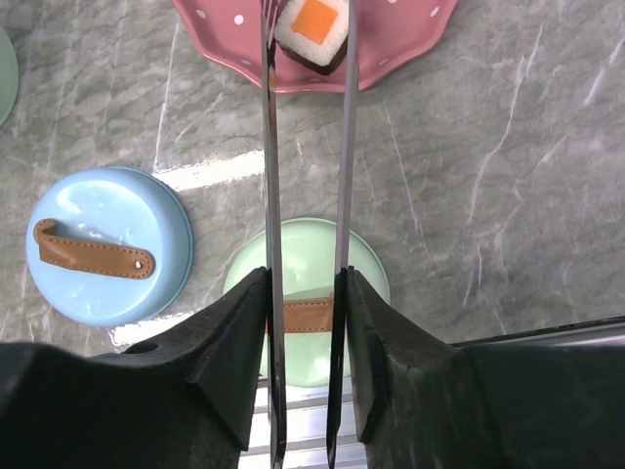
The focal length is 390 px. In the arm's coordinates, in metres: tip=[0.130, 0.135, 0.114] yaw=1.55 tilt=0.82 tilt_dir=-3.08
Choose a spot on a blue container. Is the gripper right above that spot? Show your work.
Blue container: at (115, 207)
Going straight down, the gripper lands at: (326, 254)
Error right in the image: about -0.135 m
Error up in the image: about 0.029 m
Image right, in the arm's axes = (cos(yaw), sin(yaw)) = (cos(1.55), sin(1.55)) = (0.021, 1.000)
Image up, in the arm's axes = (-sin(yaw), cos(yaw)) = (-1.000, 0.021)
Move = error right * image right + error up * image up = -0.135 * (0.021, 1.000) + 0.029 * (-1.000, 0.021) = (-0.032, -0.134) m
Goal = tip + move = (0.130, 0.135) + (-0.032, -0.134) = (0.098, 0.001) m
Length of the move = sqrt((-0.032)^2 + (-0.134)^2) = 0.138 m
Lined up (within 0.02 m)? 0.138 >= 0.02, so no
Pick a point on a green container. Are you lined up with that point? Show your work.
Green container: at (309, 238)
Going straight down, the gripper lands at: (326, 254)
Error right in the image: about -0.011 m
Error up in the image: about 0.009 m
Image right, in the arm's axes = (cos(yaw), sin(yaw)) = (cos(1.55), sin(1.55)) = (0.021, 1.000)
Image up, in the arm's axes = (-sin(yaw), cos(yaw)) = (-1.000, 0.021)
Move = error right * image right + error up * image up = -0.011 * (0.021, 1.000) + 0.009 * (-1.000, 0.021) = (-0.009, -0.011) m
Goal = tip + move = (0.130, 0.135) + (-0.009, -0.011) = (0.121, 0.124) m
Length of the move = sqrt((-0.009)^2 + (-0.011)^2) = 0.014 m
Lined up (within 0.02 m)? 0.014 < 0.02, so yes
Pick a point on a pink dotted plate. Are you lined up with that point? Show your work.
Pink dotted plate: at (400, 29)
Going straight down, the gripper lands at: (326, 254)
Error right in the image: about 0.045 m
Error up in the image: about 0.140 m
Image right, in the arm's axes = (cos(yaw), sin(yaw)) = (cos(1.55), sin(1.55)) = (0.021, 1.000)
Image up, in the arm's axes = (-sin(yaw), cos(yaw)) = (-1.000, 0.021)
Move = error right * image right + error up * image up = 0.045 * (0.021, 1.000) + 0.140 * (-1.000, 0.021) = (-0.139, 0.048) m
Goal = tip + move = (0.130, 0.135) + (-0.139, 0.048) = (-0.009, 0.183) m
Length of the move = sqrt((-0.139)^2 + 0.048^2) = 0.147 m
Lined up (within 0.02 m)? 0.147 >= 0.02, so no
